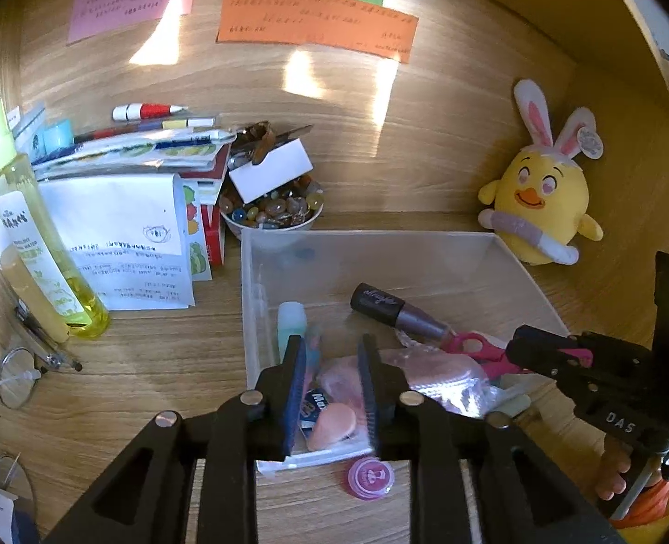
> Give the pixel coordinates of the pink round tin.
(x=370, y=479)
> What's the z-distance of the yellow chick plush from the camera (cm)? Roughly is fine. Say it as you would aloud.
Thirty centimetres
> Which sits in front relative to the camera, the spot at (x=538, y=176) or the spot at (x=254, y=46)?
The spot at (x=254, y=46)
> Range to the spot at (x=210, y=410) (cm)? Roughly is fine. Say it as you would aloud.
Eighteen centimetres
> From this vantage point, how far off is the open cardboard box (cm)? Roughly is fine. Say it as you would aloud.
Not in view
